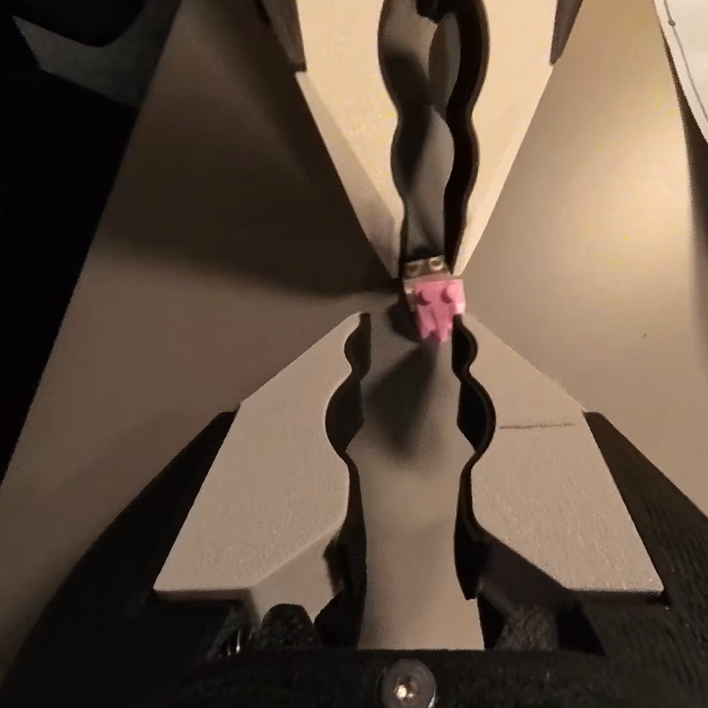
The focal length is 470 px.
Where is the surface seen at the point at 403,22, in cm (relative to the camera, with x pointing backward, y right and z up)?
(-18.1, 2.1, 12.5)

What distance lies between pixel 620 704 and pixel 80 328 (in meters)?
0.163

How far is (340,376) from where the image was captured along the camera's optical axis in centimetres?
10.6

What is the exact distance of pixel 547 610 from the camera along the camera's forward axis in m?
0.060

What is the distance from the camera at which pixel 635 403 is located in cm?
15.4

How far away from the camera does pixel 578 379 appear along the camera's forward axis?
15.6 cm

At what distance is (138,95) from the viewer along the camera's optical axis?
0.952 metres

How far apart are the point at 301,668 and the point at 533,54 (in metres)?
0.142

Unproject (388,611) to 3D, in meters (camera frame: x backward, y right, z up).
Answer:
(-0.142, 0.012, -0.079)

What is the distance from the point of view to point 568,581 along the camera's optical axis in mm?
61

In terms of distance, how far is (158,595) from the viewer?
67 millimetres

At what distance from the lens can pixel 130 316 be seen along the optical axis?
15.9 cm

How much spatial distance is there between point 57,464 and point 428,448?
110mm

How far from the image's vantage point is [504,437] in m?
0.085

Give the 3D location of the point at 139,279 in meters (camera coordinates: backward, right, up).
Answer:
(-0.161, -0.066, 0.023)
